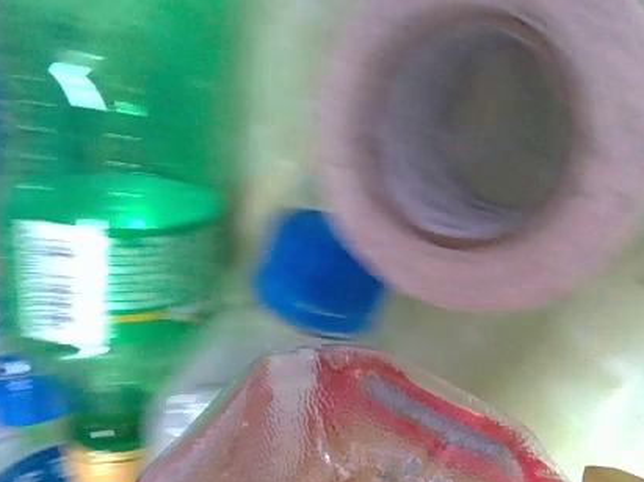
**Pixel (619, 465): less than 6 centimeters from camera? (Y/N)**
N

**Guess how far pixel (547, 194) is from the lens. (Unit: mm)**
103 millimeters

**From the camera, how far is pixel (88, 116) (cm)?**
14.7 centimeters

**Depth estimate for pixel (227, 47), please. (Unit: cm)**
16.7 centimeters

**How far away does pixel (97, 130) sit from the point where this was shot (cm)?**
14.7 centimeters

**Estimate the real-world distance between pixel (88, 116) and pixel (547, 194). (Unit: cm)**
10.5 centimeters

